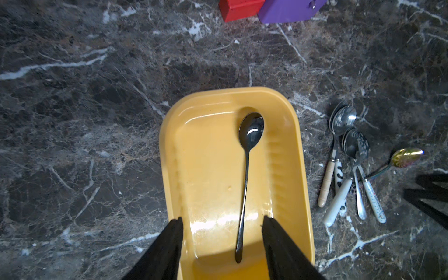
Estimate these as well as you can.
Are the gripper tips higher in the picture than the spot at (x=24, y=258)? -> yes
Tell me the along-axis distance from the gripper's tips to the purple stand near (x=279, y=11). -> about 0.231 m
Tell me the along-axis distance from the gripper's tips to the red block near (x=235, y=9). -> about 0.211 m
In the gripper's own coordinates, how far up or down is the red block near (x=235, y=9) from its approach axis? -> 0.138 m up
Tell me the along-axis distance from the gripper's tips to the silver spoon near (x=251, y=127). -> about 0.141 m
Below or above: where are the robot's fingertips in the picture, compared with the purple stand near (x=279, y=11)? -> below
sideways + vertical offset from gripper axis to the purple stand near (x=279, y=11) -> 0.089 m right, 0.139 m up
